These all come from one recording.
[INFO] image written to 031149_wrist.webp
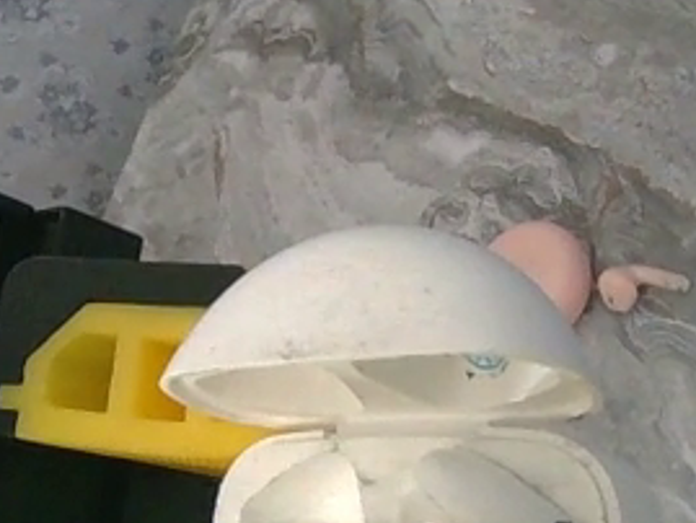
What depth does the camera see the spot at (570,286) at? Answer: Roughly 38.6 centimeters.
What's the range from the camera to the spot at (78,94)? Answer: Roughly 72.6 centimeters.
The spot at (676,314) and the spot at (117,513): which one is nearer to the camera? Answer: The spot at (117,513).
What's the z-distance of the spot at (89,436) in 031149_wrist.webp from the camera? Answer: Roughly 13.0 centimeters.
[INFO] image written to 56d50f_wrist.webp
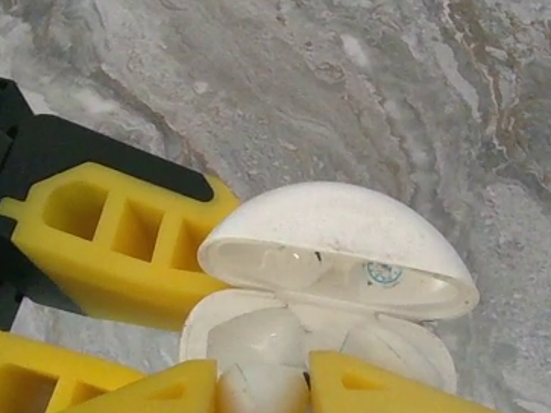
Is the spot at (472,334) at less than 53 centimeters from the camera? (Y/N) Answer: Y.
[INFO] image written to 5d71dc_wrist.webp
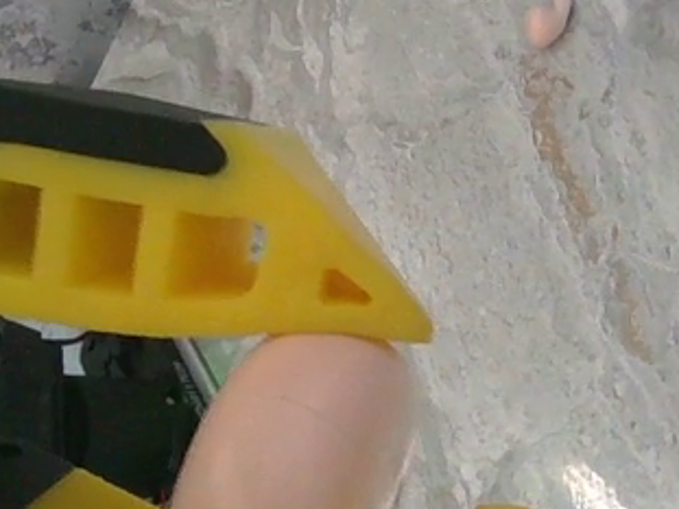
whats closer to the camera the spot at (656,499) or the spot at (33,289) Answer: The spot at (33,289).
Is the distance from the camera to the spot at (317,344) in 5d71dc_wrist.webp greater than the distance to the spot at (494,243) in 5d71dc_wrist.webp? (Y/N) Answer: N.
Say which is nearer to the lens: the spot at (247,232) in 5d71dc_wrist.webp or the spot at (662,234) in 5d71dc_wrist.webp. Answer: The spot at (247,232) in 5d71dc_wrist.webp.
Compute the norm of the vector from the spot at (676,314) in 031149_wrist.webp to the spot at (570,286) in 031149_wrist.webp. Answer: Roughly 4.0 centimeters.
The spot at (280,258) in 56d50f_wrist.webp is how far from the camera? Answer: Roughly 10.1 centimeters.
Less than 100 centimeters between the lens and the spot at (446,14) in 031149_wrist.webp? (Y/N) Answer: Y.
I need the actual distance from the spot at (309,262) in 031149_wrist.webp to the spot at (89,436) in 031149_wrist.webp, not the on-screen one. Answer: Roughly 4.8 centimeters.
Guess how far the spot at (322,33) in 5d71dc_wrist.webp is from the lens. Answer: Roughly 42.3 centimeters.
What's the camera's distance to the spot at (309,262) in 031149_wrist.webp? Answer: Roughly 9.9 centimeters.
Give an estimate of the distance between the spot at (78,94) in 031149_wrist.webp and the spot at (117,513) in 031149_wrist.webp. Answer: Roughly 60.1 centimeters.
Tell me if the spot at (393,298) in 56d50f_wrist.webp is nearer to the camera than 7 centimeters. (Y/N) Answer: N.
